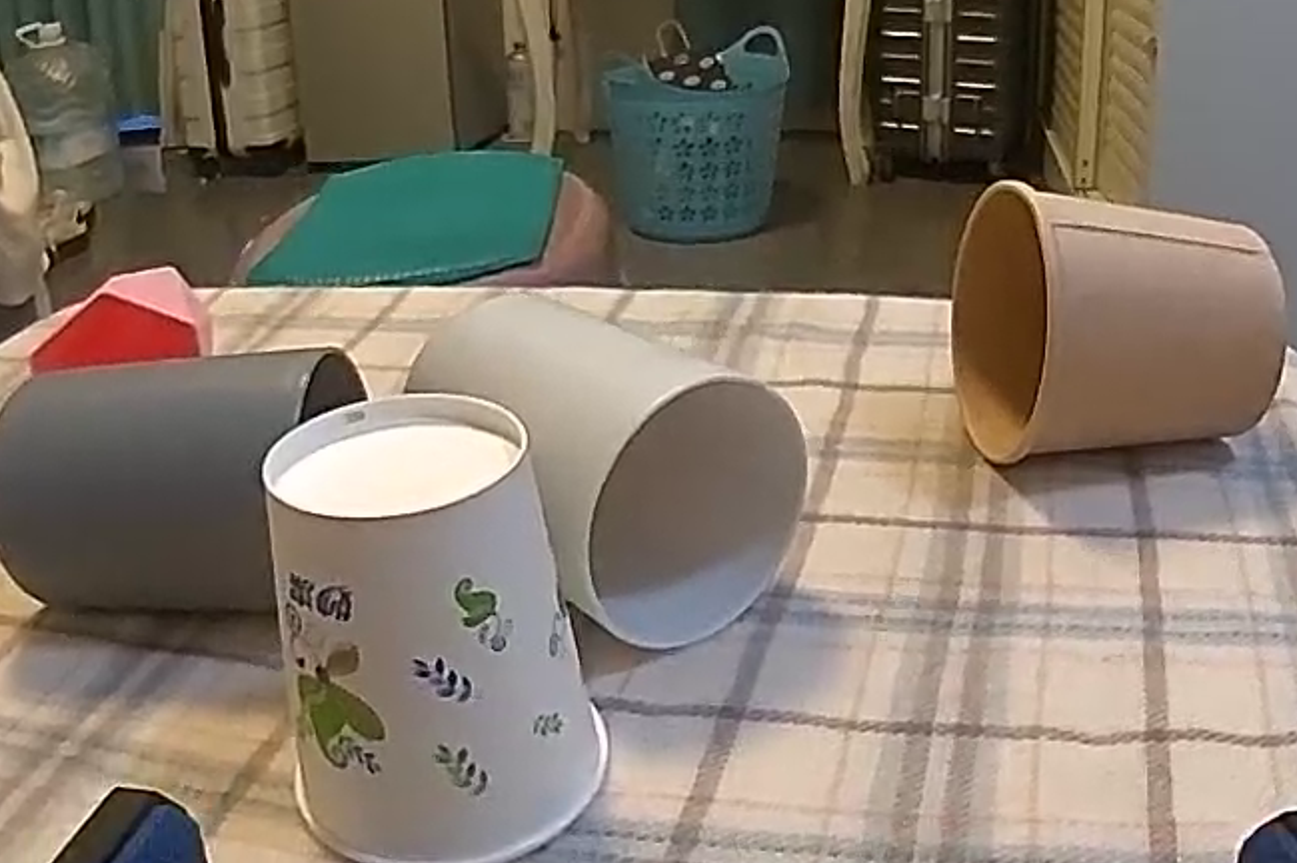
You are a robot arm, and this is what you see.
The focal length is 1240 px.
1. hey, in this photo is the red house-shaped block at (x=144, y=310) on the left or right side of the brown cup at (x=1100, y=328)?
Left
2. left or right: which way does the paper cup at (x=432, y=680) go to reach the brown cup at (x=1100, y=328)?
Right
3. Can you confirm whether the brown cup at (x=1100, y=328) is wider than 0.055 meters? Return a boolean.
True
4. To get to the grey cup at (x=122, y=482), must the brown cup at (x=1100, y=328) move right or left in the picture?
Left
5. hey, quick one: if someone slid the brown cup at (x=1100, y=328) over to the paper cup at (x=432, y=680), would it be getting closer to the camera or farther from it?
Closer
6. With respect to the paper cup at (x=432, y=680), where is the red house-shaped block at (x=144, y=310) in depth from the camera: closer or farther?
Farther
7. On screen, must the paper cup at (x=432, y=680) move down or up to reach the brown cup at (x=1100, y=328)?
Up
